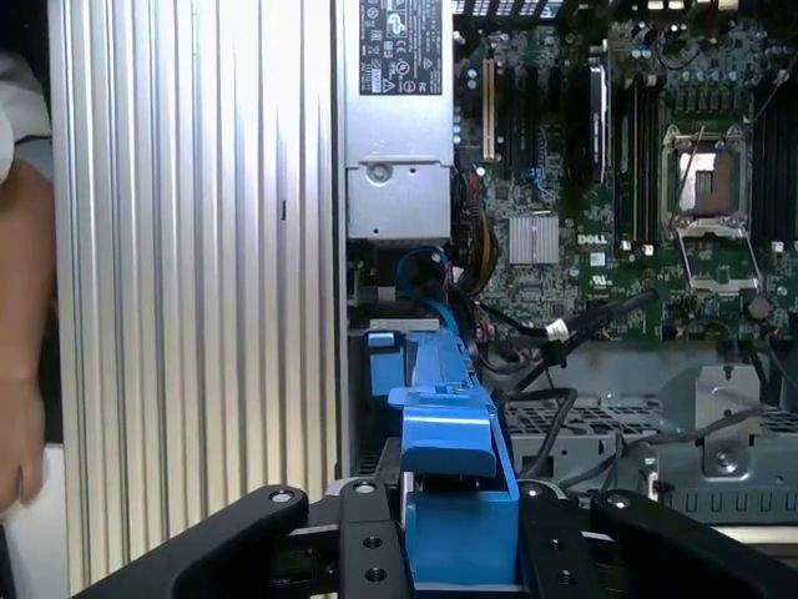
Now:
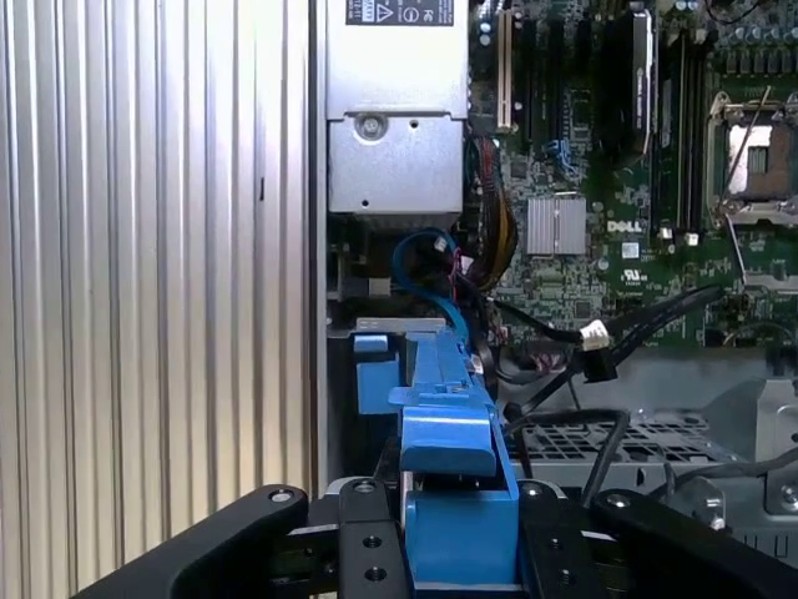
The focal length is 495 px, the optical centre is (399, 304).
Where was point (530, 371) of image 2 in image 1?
[514, 363]
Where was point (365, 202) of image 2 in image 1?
[376, 231]
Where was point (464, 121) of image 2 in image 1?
[451, 167]
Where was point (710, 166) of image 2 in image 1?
[663, 188]
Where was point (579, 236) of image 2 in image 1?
[553, 248]
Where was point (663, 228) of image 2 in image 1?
[624, 241]
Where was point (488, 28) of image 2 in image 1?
[474, 73]
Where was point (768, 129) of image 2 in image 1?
[712, 156]
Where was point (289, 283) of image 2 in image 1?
[308, 290]
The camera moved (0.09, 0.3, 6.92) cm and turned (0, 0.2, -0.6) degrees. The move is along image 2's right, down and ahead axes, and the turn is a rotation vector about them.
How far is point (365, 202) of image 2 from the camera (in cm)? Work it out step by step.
In image 1: (376, 231)
Lens distortion: small
Without the rotation = (376, 231) rotated by (0, -0.2, 0.6) degrees = (375, 231)
Parallax in y = 231 - 202 = 29 px
Pixels from centre = 231 - 304 = -73 px
Depth = (focal length * move down - pixels from centre * move ahead) / parallax = (495 * 0.3 - (-73) * 6.92) / 29 = (148.5 - (-505.16)) / 29 = 653.66 / 29 = 22.5 cm
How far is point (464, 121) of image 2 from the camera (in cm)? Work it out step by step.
In image 1: (451, 167)
Lens distortion: small
Without the rotation = (451, 167) rotated by (0, -0.2, 0.6) degrees = (451, 168)
Parallax in y = 168 - 121 = 47 px
Pixels from centre = 168 - 304 = -136 px
Depth = (focal length * move down - pixels from centre * move ahead) / parallax = (495 * 0.3 - (-136) * 6.92) / 47 = (148.5 - (-941.12)) / 47 = 1089.62 / 47 = 23.2 cm
